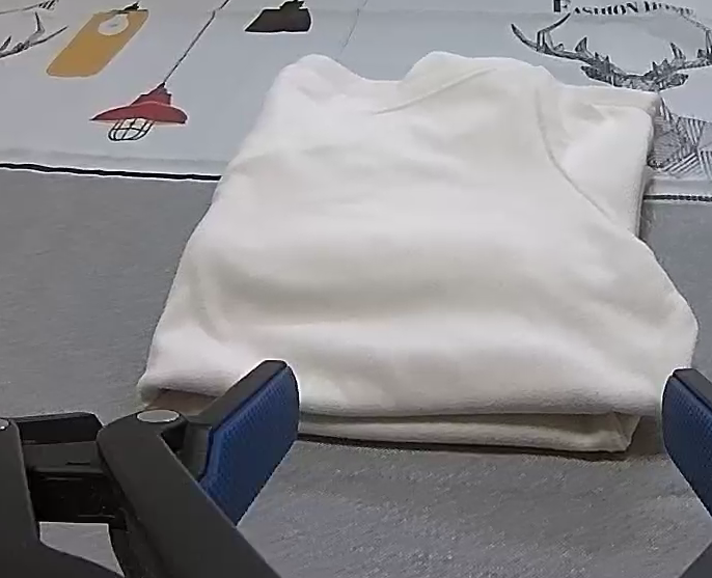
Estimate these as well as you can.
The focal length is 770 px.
- What depth does the camera see the point at [371, 106] at? No need to be exact.
- 477 millimetres
- Estimate the true distance between the point at [238, 169] and the point at [335, 195]. No need to be exact.
- 61 millimetres
- which one is more distant the point at [238, 169] or the point at [382, 340]
- the point at [238, 169]
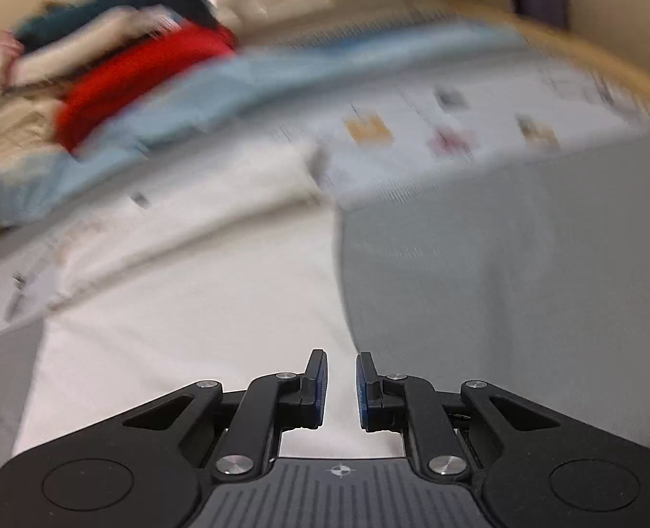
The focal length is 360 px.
- What depth does the camera see the point at [53, 289] at? No need to be exact.
- 527 millimetres
- Estimate the true distance between the point at [49, 288] and the point at [548, 59]. No need to be exact.
- 1238 millimetres
- which one is more distant the point at [623, 191] or the point at [420, 513]
- the point at [623, 191]
